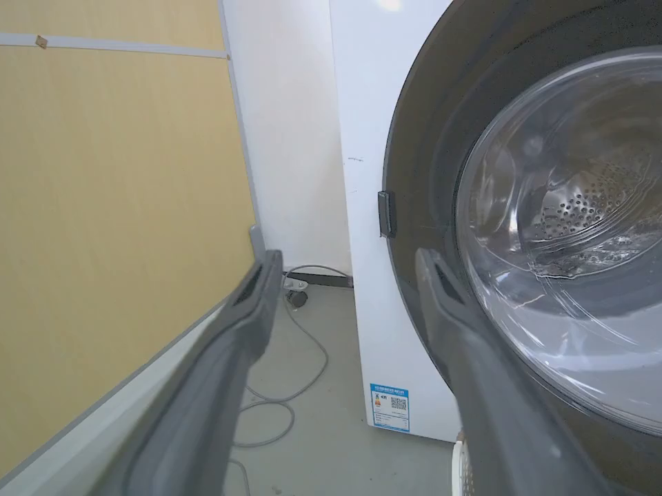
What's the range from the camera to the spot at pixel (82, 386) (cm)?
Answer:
Approx. 72.7 cm.
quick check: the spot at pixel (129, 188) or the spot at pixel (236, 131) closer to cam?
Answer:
The spot at pixel (129, 188).
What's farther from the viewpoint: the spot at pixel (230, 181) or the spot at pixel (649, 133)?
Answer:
The spot at pixel (230, 181).
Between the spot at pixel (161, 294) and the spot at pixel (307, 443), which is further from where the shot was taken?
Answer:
The spot at pixel (161, 294).
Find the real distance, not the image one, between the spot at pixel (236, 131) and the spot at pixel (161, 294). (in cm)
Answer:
Approx. 54.5 cm.
